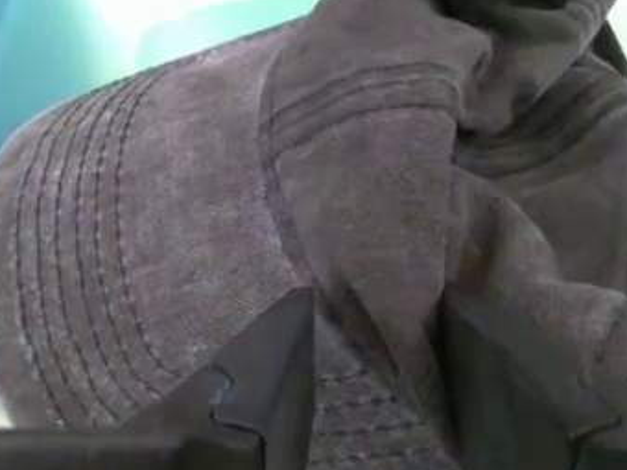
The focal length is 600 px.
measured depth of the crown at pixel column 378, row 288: 9.9 centimeters.
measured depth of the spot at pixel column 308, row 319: 9.1 centimeters.
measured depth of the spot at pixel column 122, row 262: 12.3 centimeters.
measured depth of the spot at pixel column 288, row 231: 11.0 centimeters.
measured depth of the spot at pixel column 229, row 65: 13.4 centimeters.
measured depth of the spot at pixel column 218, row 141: 12.2 centimeters.
